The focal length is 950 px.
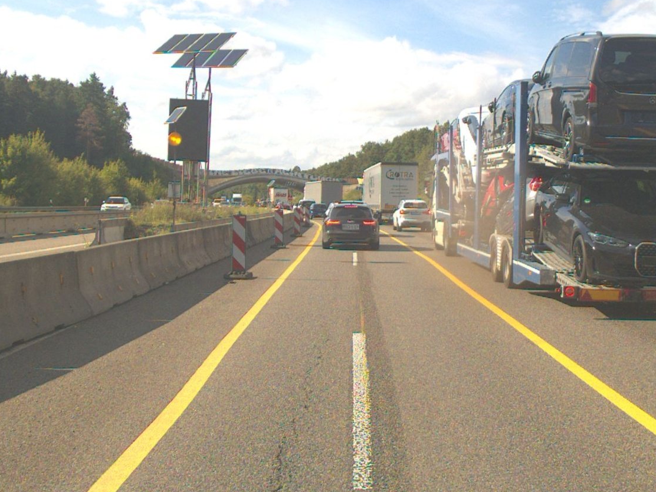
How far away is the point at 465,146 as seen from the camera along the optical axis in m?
26.6

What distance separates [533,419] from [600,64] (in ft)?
24.2

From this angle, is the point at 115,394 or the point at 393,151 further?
the point at 393,151

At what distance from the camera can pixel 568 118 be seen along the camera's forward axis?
15886 millimetres

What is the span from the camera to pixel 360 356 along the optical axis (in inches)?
375

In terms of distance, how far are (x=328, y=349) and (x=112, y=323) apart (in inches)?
136

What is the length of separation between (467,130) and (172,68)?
1558cm

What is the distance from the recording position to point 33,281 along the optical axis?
35.4ft

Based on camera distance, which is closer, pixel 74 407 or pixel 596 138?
pixel 74 407

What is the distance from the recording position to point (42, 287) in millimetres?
10955

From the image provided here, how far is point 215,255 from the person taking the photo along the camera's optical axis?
76.0ft

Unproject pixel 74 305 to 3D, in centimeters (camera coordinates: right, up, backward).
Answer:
(-308, -69, -1175)

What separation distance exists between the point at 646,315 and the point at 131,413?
8.46m

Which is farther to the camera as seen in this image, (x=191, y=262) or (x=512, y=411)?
(x=191, y=262)

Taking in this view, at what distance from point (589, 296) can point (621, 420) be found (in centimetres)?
588

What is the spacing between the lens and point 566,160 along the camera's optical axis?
518 inches

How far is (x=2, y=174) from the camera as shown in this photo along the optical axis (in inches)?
3156

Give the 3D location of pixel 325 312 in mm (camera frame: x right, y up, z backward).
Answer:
(-31, -858, -13033)

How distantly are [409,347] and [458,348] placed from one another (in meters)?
0.52

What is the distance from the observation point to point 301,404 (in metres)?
7.28

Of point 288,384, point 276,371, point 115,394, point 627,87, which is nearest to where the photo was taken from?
point 115,394

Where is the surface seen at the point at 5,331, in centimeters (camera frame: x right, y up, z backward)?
(-323, -81, -976)

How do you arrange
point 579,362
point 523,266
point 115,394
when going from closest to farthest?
point 115,394
point 579,362
point 523,266
